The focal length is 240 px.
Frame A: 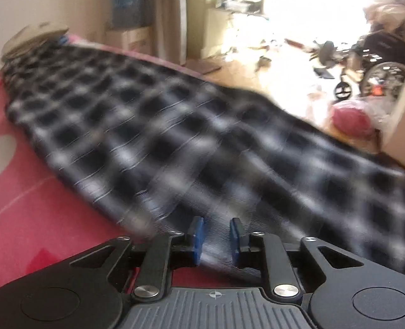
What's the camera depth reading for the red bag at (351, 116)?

Maybe 43.8 inches.

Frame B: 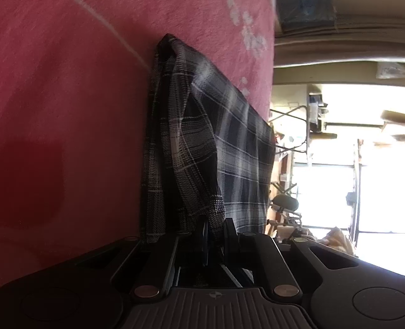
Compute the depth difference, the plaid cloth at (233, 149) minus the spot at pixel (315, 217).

Approximately -85.8 inches.

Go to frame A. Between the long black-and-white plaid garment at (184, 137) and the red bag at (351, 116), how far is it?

Just about 48.6 inches.

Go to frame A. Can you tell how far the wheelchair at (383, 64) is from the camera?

The camera is 37.8 inches from the wheelchair at (383, 64).

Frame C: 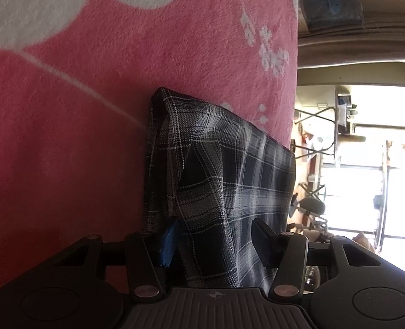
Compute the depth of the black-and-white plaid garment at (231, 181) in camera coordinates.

Close to 8.6 inches.

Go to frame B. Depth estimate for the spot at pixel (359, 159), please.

Looks like 88.7 inches.

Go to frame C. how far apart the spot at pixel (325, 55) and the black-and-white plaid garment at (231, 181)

Just about 56.8 inches.

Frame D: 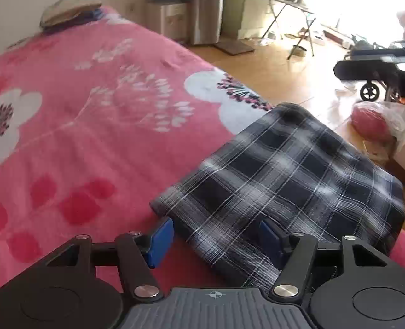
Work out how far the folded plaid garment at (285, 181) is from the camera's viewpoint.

9.1 inches from the camera.

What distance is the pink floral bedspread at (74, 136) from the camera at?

Around 11.5 inches.

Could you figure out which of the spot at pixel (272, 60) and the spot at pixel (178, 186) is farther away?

The spot at pixel (272, 60) is further.

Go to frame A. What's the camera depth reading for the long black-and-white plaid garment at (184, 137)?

It's about 9.7 inches away.

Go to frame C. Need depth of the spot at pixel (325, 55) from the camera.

Around 48.5 inches.

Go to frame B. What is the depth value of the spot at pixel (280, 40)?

Roughly 52.7 inches.

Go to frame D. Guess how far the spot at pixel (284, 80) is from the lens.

54.7 inches.

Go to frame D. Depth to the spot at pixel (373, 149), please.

Depth: 38.7 inches.

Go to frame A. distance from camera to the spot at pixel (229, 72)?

Maybe 64.6 inches.

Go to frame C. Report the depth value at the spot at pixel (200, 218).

I'd say 5.8 inches.

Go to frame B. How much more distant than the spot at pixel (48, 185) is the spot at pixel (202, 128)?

It's 2.1 inches deeper.

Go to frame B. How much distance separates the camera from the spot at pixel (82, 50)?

4.4 inches or so.

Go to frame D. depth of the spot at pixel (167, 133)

11.8 inches, roughly.

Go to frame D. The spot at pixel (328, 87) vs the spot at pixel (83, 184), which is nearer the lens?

the spot at pixel (83, 184)

